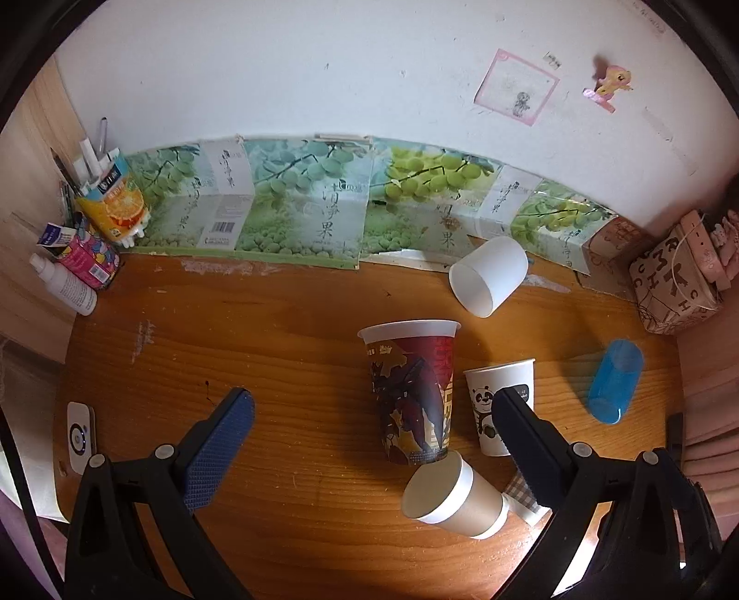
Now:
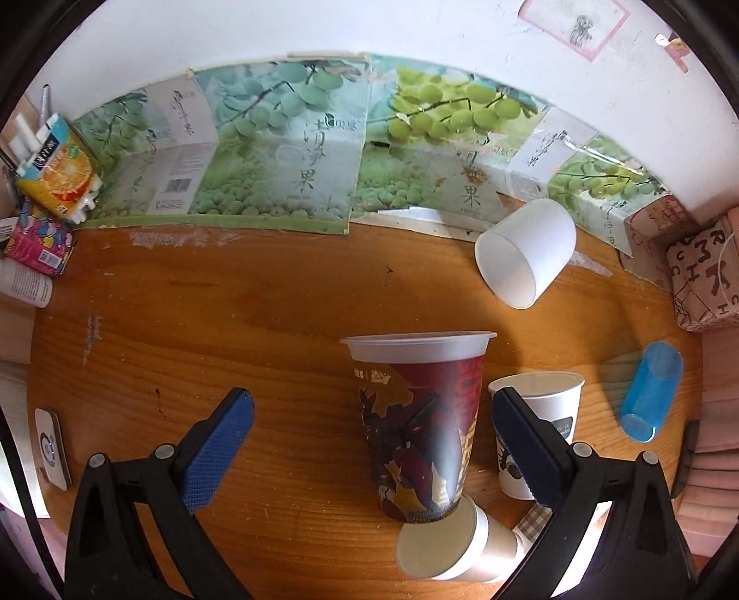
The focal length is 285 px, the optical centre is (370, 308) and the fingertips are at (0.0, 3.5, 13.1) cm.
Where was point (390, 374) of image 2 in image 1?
[391, 346]
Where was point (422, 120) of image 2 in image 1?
[410, 183]
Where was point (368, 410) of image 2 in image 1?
[378, 375]
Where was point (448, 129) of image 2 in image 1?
[429, 189]
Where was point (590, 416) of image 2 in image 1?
[558, 402]
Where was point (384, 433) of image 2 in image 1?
[389, 389]
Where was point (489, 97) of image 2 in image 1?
[457, 164]
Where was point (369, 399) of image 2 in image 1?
[378, 367]
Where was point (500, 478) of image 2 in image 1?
[480, 442]
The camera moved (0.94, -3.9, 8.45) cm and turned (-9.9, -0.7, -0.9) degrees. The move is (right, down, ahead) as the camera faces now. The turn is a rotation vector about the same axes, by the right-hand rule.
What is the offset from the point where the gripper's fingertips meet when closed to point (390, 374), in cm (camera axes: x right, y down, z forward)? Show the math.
Match in image 1: (391, 346)
Lens distortion: small
With the camera's turn undone = (391, 346) rotated by (9.9, 0.7, 0.9) degrees = (394, 297)
Parallax in y = 297 - 374 = -77 px
Pixels from centre = 297 - 308 = -11 px
Depth = (focal length * move down - pixels from centre * move ahead) / parallax = (285 * (-3.9) - (-11) * 8.45) / (-77) = (-1111.5 - (-92.95)) / (-77) = -1018.55 / (-77) = 13.2 cm
Right of the camera = (x - centre x) * depth / focal length = (390 - 370) * 13.2 / 285 = 0.9 cm
Down from the camera = (y - centre y) * depth / focal length = (374 - 308) * 13.2 / 285 = 3.1 cm
From the fingertips = (right, down, depth) - fingertips = (0.9, 3.1, 13.2) - (0.0, 3.5, 13.1) = (0.9, -0.4, 0.1) cm
If I closed now, would that point be between the fingertips? yes
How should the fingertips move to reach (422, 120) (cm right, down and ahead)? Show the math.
Match in image 1: (410, 183)
Lens distortion: too large to triangulate
Depth ~ 21.4 cm
Right of the camera ~ 4.7 cm
Down from the camera ~ -17.1 cm
From the fingertips = (right, down, depth) - fingertips = (4.7, -17.1, 21.4) - (0.0, 3.5, 13.1) = (4.7, -20.6, 8.3) cm
If I closed now, would that point be between the fingertips? no
